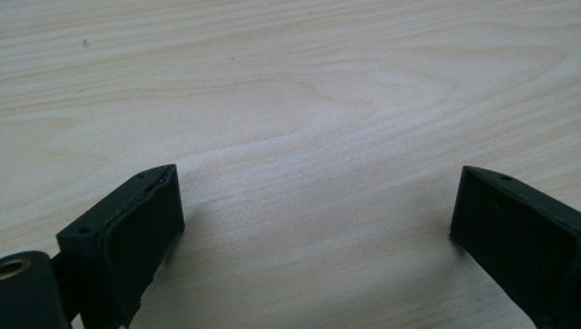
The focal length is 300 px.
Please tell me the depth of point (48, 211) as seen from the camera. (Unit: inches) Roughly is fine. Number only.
4
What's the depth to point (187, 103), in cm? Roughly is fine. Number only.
12
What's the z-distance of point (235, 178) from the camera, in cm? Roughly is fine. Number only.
11
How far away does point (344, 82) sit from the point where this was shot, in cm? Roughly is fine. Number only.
13
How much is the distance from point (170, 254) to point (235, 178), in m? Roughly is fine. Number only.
0.03
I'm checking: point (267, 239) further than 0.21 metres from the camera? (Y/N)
N.
